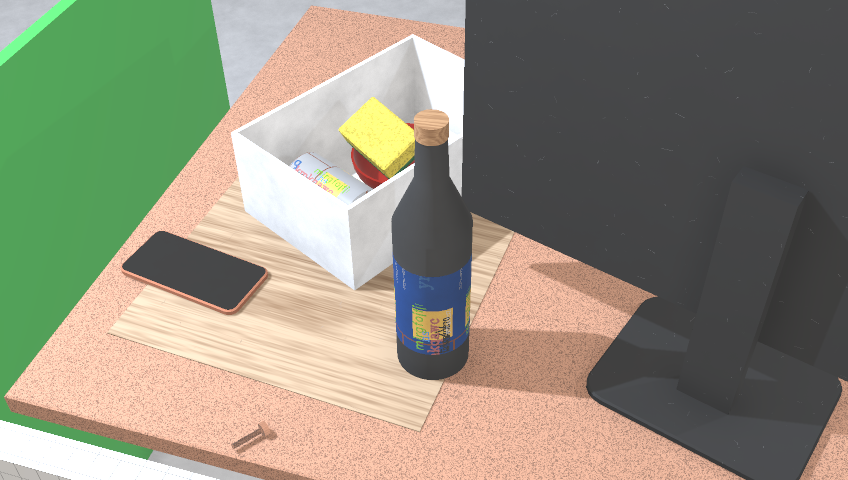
Q1. checking depth order, the bottle at 432,259 or the phone at 195,272 nearer the camera?
A1. The bottle.

Q2. How far apart are the spot at 203,137 and the bottle at 432,259 in real space, point to point (centimeters)?
A2. About 94.8 cm.

Q3. Calculate the distance from the bolt at 255,433 to the spot at 470,171. Use centimeters.
A3. About 34.4 cm.

Q4. For this image, determine the depth of the sponge at 380,137. Use centimeters.
A4. About 115.3 cm.

